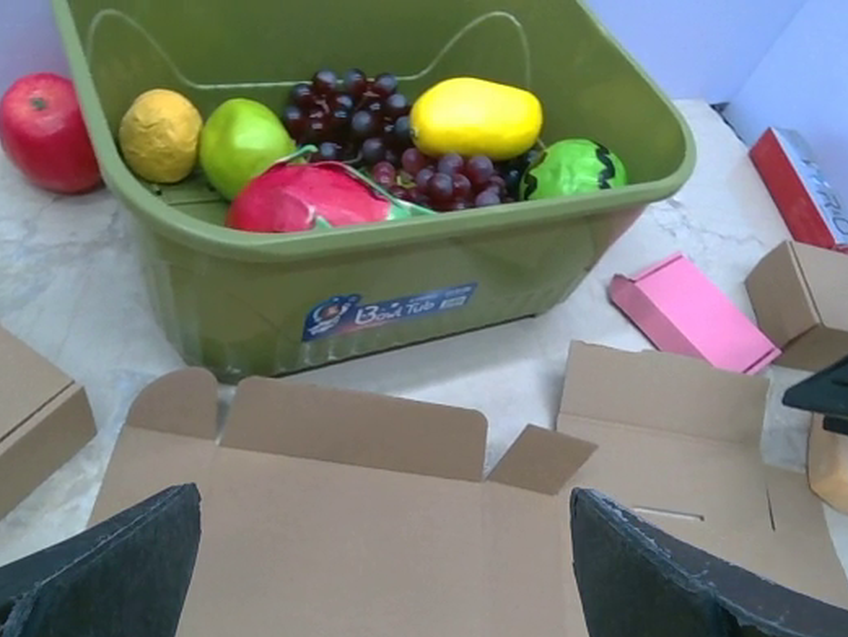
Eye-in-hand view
<question>If the green apple at (246, 139) slid sideways at a constant speed, which way, right or left, would get it out of the photo sooner? Return JSON.</question>
<answer>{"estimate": "left"}</answer>
<question>To switch this shot from landscape to portrait, suppose you rotate it a quarter turn to the left, counterclockwise. Would the red dragon fruit at (297, 196) then sit above or below the yellow mango-shaped fruit at (466, 114)? Return JSON.</question>
<answer>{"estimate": "below"}</answer>
<question>If the red dragon fruit at (297, 196) were in the middle of the frame, which direction, left or right, would the camera turn to put the red apple at (43, 134) there instead? Return JSON.</question>
<answer>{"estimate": "left"}</answer>
<question>Scanning the image left to right, which of the yellow mango-shaped fruit at (466, 114) or the red apple at (43, 134) would the arm reach last? Return JSON.</question>
<answer>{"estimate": "the yellow mango-shaped fruit"}</answer>
